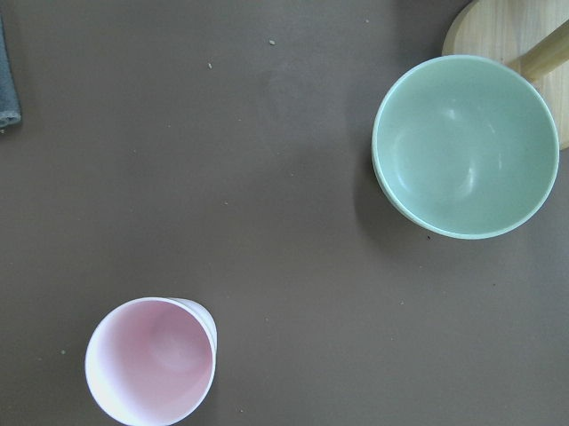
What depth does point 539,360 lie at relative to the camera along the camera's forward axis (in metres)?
0.333

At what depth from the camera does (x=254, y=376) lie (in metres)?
0.325

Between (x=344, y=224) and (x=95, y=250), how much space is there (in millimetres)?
203

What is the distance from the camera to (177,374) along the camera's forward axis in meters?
0.312

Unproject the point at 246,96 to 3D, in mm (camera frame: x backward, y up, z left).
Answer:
(-348, 98, 33)

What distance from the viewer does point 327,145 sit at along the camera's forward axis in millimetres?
346

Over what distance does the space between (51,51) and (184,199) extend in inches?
6.70

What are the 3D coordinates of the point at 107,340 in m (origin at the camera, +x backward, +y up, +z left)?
(-0.257, -0.081, 0.112)

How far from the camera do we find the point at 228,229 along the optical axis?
1.102ft

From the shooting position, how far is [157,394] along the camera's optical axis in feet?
0.914

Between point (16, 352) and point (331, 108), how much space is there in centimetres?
32.0

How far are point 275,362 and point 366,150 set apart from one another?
0.620 ft

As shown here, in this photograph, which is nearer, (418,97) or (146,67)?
(418,97)

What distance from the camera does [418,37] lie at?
358 mm

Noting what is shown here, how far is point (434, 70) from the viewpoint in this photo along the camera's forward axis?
0.302 metres

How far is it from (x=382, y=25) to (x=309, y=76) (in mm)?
80

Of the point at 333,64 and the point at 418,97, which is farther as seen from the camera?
the point at 333,64

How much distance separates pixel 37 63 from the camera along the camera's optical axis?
34.5 centimetres

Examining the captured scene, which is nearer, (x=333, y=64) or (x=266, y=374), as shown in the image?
(x=266, y=374)

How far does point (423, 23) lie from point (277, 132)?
0.162 metres

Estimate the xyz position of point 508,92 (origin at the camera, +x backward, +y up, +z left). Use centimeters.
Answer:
(-30.6, 8.9, -16.6)
